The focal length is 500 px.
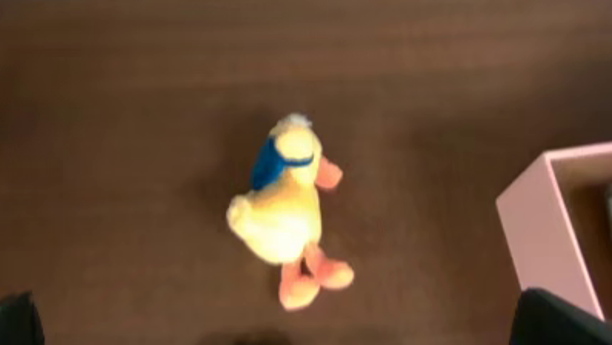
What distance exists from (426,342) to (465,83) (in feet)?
0.79

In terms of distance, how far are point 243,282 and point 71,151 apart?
0.21 meters

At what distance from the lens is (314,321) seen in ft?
1.34

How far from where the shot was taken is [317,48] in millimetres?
505

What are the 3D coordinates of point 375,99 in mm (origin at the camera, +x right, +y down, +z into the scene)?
(66, -71, 481)

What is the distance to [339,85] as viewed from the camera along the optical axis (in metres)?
0.49

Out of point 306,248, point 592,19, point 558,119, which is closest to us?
point 306,248

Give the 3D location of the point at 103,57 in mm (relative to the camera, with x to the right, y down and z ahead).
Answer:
(-215, -122, 513)

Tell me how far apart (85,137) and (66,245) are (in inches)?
4.21

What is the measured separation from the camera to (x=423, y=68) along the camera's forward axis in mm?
491

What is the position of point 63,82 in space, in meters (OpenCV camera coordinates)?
(-0.254, -0.094, 0.505)

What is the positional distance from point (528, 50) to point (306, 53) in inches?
8.57

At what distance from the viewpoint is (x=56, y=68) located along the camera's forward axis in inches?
20.12

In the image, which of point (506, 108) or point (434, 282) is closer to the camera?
point (434, 282)

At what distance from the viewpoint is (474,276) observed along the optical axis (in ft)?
1.36

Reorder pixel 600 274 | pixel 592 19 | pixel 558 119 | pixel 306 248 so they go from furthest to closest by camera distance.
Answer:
pixel 592 19 → pixel 558 119 → pixel 600 274 → pixel 306 248

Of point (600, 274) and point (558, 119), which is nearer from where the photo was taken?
point (600, 274)

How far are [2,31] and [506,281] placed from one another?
572mm

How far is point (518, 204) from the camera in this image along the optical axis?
390 mm

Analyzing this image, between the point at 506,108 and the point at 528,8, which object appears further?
the point at 528,8

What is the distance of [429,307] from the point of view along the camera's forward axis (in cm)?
40.8

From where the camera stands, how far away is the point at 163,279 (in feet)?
1.39

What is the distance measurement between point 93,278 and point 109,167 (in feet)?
0.34
